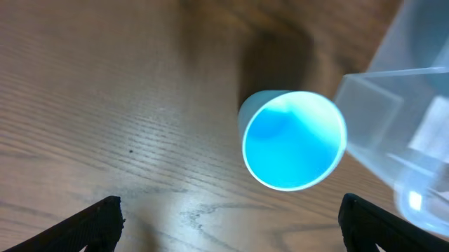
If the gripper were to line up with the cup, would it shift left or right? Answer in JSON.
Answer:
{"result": "right"}
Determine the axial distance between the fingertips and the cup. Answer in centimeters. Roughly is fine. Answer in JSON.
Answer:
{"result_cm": 15}
